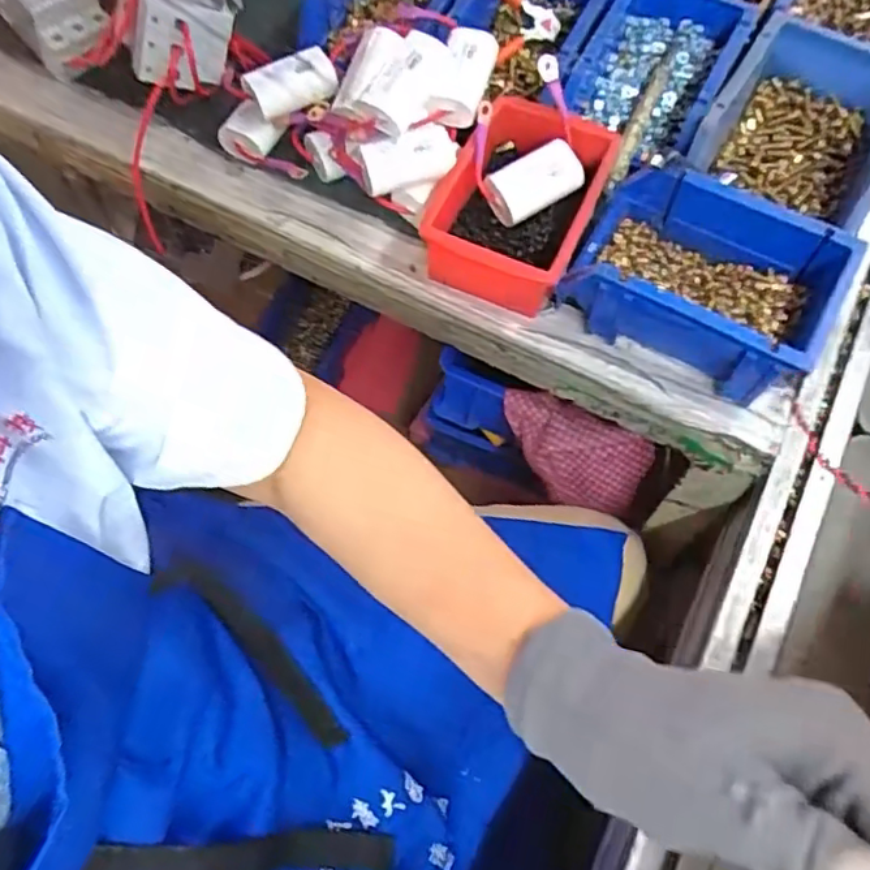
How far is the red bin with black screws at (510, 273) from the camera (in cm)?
52.8
